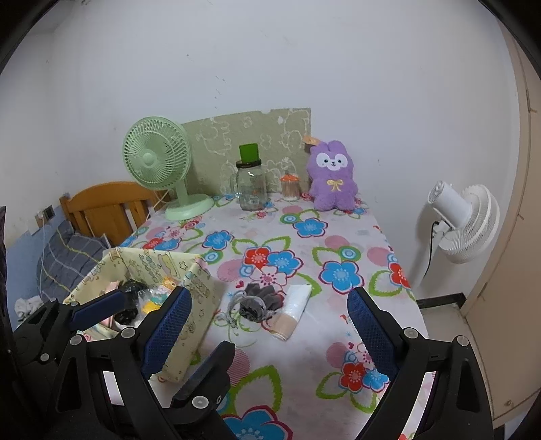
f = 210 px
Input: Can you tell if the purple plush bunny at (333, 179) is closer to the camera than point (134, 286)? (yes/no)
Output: No.
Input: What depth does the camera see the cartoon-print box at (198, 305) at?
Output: 24.5 cm.
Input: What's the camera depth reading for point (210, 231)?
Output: 51.7 cm.
